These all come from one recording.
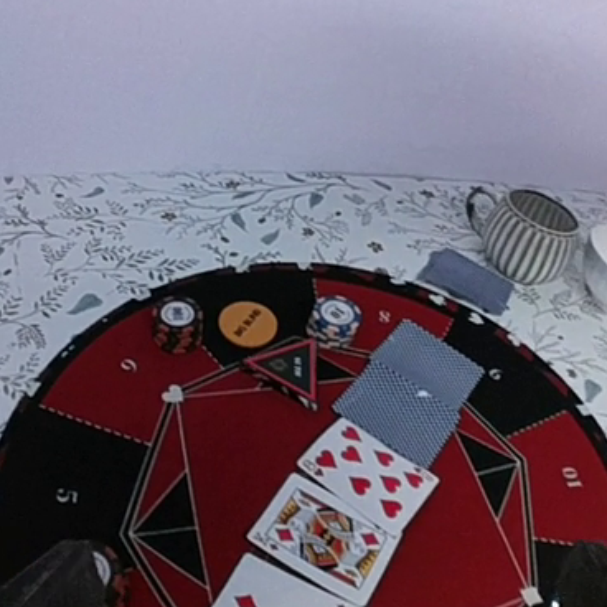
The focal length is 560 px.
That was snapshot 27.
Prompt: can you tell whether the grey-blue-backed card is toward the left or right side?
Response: right

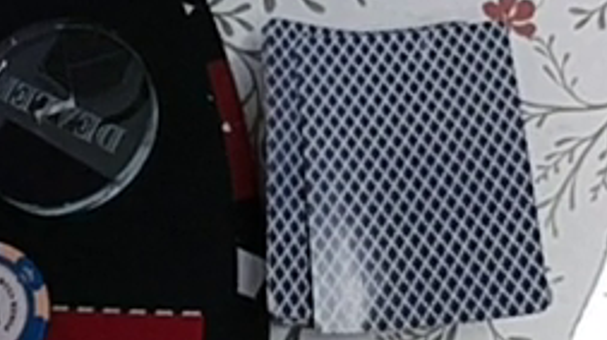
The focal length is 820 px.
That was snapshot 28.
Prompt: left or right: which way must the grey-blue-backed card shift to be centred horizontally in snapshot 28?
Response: left

